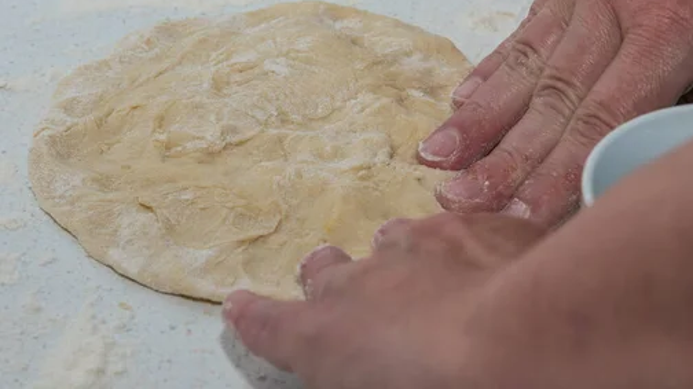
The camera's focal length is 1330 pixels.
the dough at x=244, y=143 major axis length: 0.185 m
the dough at x=244, y=143 camera depth: 0.548 m
